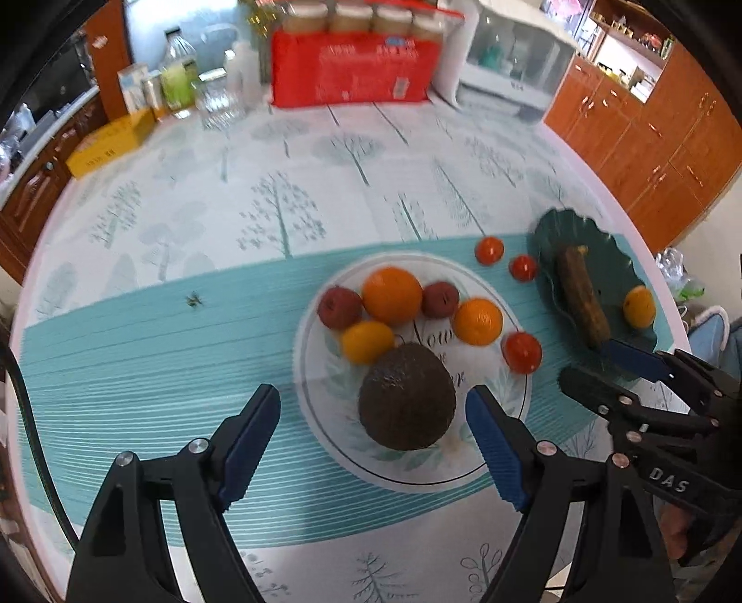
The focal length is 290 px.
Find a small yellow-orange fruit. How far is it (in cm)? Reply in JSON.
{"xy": [367, 341], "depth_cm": 19.1}
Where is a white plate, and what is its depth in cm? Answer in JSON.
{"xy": [331, 408], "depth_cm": 19.4}
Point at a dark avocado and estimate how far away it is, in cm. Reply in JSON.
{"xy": [407, 397], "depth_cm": 15.2}
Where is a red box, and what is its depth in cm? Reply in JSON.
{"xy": [353, 69], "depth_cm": 32.4}
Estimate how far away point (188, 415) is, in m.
0.173
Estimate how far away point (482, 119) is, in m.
0.449
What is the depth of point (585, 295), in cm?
22.6
